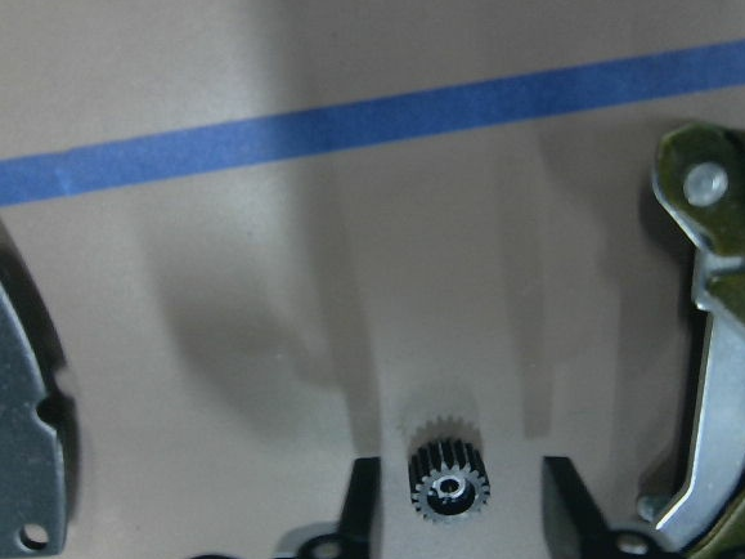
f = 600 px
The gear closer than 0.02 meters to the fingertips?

yes

